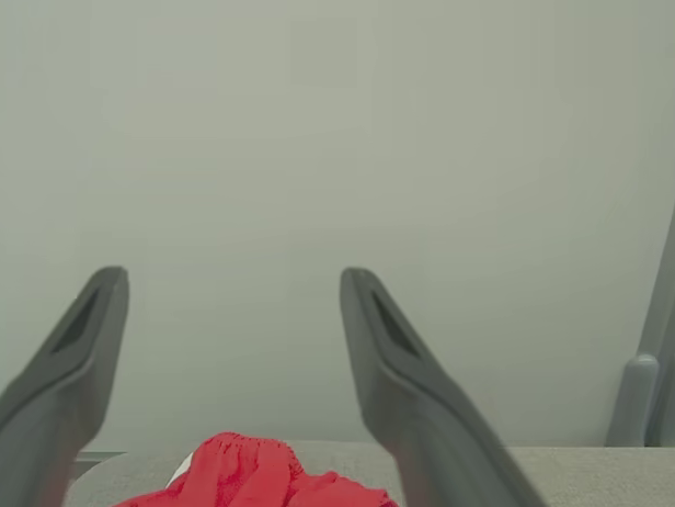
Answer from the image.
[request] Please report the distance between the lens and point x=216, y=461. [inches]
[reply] Point x=216, y=461 is at a depth of 14.1 inches.
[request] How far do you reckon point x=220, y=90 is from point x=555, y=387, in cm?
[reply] Straight-line distance, point x=220, y=90 to point x=555, y=387: 55.1 centimeters.
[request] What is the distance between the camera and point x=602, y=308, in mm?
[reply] Along the camera's viewing axis, point x=602, y=308 is 690 millimeters out.
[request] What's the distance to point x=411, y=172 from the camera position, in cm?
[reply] Seen from the camera, point x=411, y=172 lies at a depth of 58.9 centimeters.
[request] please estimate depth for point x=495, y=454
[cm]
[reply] Measured from the camera, point x=495, y=454 is 7.6 centimeters away.
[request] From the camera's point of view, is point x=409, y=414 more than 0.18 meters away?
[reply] No
